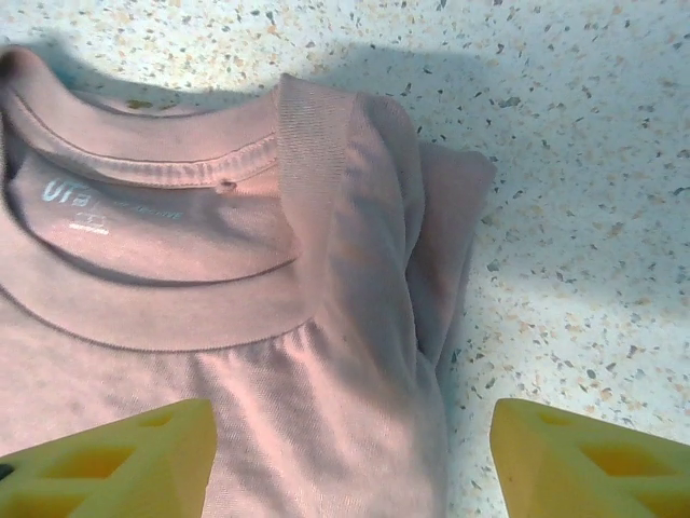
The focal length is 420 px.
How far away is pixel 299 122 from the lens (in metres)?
0.13

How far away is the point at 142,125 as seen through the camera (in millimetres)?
166

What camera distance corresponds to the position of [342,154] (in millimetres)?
126

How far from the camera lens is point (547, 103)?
15.1 centimetres

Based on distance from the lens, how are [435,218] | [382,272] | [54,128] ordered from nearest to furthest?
1. [382,272]
2. [435,218]
3. [54,128]

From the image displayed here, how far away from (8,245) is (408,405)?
0.499ft

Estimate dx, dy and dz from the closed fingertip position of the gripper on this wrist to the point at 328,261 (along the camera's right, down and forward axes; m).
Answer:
(-0.007, -0.035, 0.035)

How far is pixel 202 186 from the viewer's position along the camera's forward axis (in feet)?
0.52

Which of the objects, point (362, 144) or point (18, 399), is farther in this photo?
point (18, 399)

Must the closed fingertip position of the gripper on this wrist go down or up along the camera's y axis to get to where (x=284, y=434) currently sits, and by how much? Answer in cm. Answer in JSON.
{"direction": "down", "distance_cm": 2.0}

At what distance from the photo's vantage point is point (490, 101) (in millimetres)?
155

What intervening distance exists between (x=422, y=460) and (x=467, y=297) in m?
0.06

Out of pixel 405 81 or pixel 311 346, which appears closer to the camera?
pixel 311 346

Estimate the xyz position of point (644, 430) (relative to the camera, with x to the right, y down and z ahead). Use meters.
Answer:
(0.103, 0.058, 0.145)

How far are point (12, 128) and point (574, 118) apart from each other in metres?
0.23

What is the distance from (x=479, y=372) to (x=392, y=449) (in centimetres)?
4.9

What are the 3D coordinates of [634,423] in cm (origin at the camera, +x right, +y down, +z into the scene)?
(10.0, 5.6, 14.5)

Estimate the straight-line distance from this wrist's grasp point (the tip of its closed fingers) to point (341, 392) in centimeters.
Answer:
3.6

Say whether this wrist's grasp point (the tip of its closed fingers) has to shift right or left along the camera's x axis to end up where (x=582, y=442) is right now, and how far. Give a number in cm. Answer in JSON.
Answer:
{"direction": "right", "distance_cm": 3.8}

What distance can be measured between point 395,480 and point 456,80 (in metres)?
0.14

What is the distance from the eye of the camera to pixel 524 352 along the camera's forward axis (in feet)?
0.50

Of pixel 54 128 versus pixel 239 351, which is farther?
pixel 54 128

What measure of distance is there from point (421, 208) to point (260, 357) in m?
0.07

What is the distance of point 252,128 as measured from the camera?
15.1 centimetres

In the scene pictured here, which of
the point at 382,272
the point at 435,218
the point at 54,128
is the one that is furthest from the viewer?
the point at 54,128

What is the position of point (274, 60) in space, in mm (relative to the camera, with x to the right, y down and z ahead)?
(-30, -83, 173)

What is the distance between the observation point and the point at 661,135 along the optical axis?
0.14 meters
